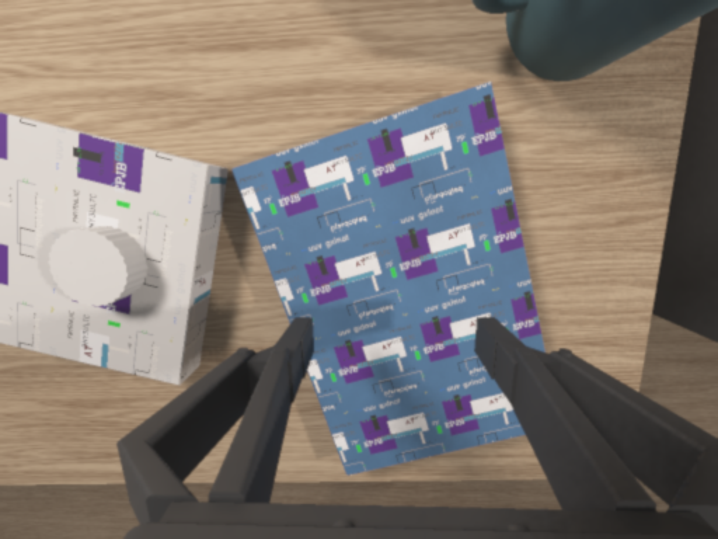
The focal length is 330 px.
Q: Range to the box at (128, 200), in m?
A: 0.210
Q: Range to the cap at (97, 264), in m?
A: 0.200
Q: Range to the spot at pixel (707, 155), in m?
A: 0.526
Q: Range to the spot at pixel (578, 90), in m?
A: 0.214
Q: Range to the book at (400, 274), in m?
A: 0.218
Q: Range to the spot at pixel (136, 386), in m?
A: 0.275
